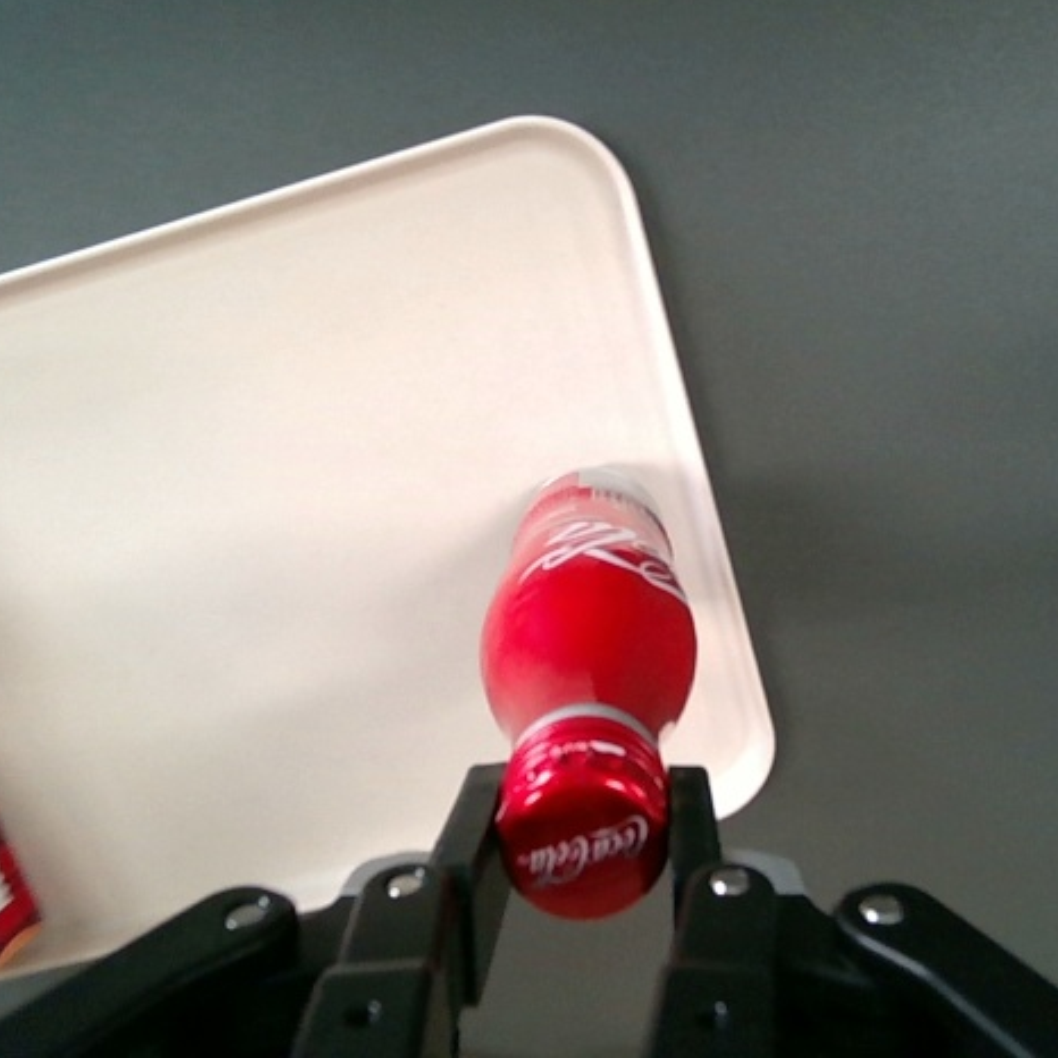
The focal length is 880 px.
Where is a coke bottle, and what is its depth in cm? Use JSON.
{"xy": [589, 639], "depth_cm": 16.9}
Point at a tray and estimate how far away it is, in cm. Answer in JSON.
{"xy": [221, 455], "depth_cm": 31.3}
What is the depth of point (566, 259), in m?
0.30
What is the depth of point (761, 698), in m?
0.33
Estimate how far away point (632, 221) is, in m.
0.29
